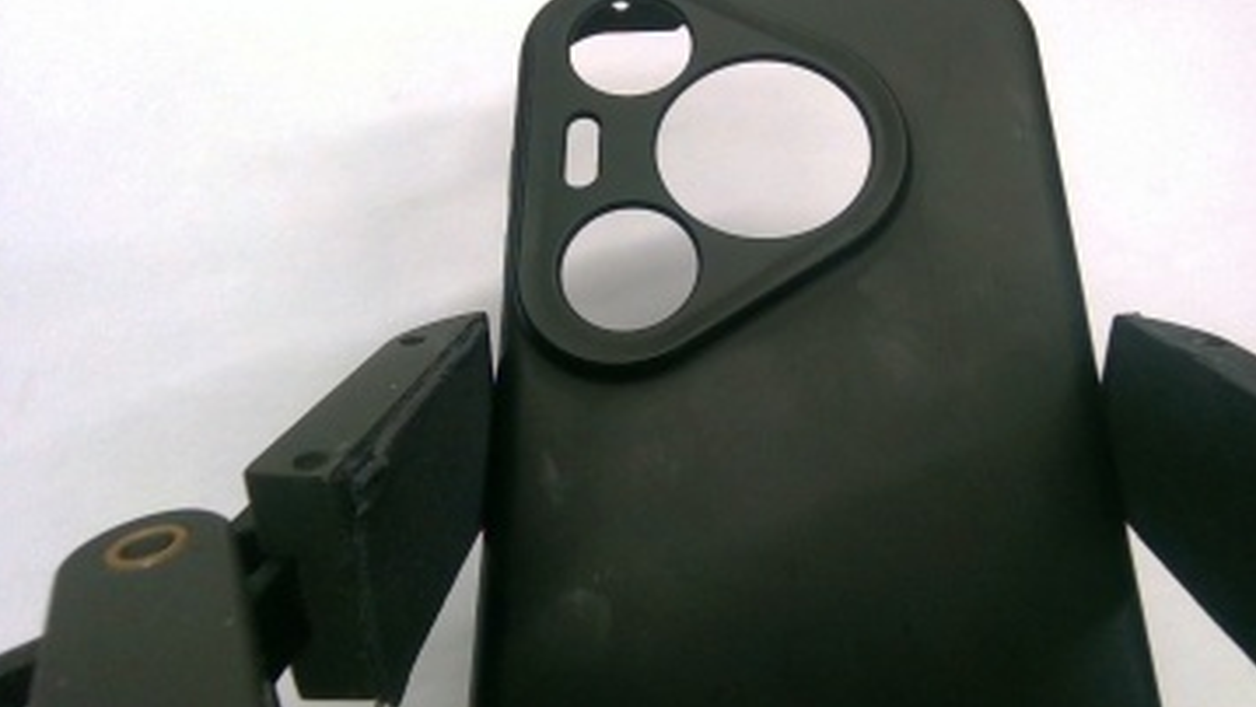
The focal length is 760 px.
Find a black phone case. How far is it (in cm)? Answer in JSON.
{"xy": [806, 568], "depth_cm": 7.5}
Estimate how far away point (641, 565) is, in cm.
7.6
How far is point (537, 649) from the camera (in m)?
0.074
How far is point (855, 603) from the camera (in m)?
0.074
